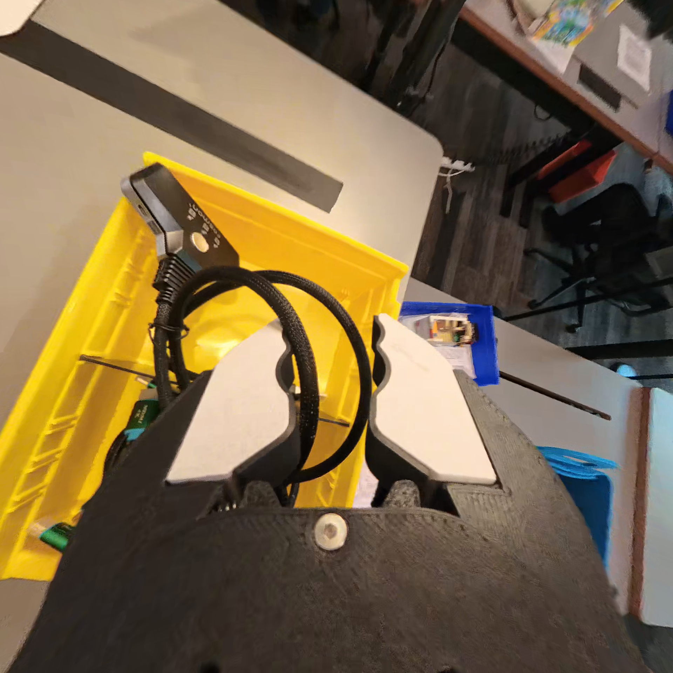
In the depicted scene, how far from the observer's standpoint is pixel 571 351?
1.047 m

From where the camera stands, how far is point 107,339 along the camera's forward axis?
0.211m

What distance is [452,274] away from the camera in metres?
1.741

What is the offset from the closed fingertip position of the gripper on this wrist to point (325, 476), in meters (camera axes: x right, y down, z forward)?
(-0.009, 0.129, 0.099)

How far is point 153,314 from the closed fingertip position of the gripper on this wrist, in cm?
20.4

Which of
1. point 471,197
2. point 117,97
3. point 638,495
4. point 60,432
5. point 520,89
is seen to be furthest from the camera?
point 471,197

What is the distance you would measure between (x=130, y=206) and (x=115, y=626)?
225 millimetres

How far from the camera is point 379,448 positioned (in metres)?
0.071

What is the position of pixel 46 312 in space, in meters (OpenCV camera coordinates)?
(-0.256, -0.021, 0.249)

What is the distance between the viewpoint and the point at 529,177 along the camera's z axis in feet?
6.847

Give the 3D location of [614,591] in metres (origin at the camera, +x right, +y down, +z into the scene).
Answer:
(0.871, 0.797, 0.884)

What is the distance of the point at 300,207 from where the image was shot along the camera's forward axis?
1.101 feet

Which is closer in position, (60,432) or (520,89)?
(60,432)

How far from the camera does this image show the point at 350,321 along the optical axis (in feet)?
0.434

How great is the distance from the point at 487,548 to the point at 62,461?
279 millimetres

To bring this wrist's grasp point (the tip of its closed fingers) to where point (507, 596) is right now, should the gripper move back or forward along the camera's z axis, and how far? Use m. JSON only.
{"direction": "back", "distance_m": 0.102}

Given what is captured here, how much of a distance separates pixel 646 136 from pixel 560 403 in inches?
53.91

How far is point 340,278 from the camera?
0.948 ft

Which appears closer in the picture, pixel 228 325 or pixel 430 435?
pixel 430 435

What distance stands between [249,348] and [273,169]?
30.6cm

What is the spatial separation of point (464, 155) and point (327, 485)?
7.799 ft

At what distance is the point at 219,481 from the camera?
0.062 meters

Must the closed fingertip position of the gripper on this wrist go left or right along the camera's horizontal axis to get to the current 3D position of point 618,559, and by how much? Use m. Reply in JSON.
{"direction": "right", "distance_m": 0.914}

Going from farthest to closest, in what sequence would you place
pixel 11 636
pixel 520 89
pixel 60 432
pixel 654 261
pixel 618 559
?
pixel 520 89 → pixel 654 261 → pixel 618 559 → pixel 11 636 → pixel 60 432

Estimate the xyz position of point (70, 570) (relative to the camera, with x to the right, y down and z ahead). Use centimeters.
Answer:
(-4.6, 4.0, 4.9)

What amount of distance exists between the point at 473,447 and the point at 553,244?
2630mm

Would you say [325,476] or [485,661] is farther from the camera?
[325,476]
